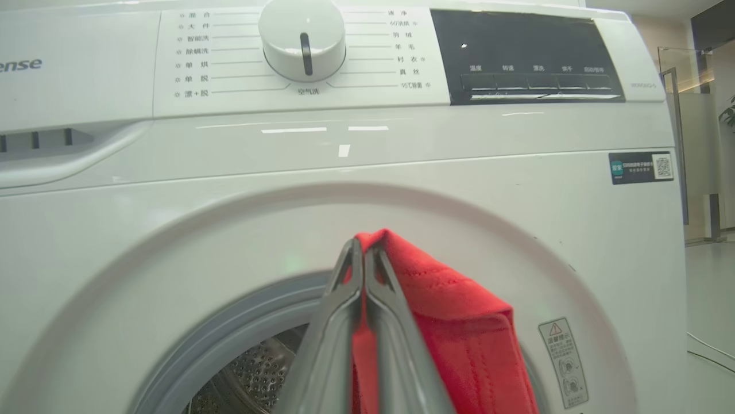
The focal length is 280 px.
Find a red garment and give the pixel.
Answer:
[460, 321]

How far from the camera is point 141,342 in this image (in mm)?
155

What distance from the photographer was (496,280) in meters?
0.187

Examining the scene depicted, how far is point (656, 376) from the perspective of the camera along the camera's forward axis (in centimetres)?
19.0

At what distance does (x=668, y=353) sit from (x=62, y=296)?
39.5 centimetres

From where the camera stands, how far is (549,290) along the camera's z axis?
0.631 feet

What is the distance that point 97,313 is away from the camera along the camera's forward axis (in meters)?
0.152

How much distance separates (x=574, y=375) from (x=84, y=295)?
0.319 meters

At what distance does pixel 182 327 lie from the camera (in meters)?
0.156

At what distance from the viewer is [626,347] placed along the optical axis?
0.190 metres

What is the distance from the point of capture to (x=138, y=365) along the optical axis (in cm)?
15.4

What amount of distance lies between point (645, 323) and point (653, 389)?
49 millimetres

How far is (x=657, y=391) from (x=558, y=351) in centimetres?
8.0

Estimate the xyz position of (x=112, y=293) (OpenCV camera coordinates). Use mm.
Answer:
(-146, 40, 154)

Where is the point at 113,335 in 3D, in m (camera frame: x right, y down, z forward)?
(-0.145, 0.064, 0.153)
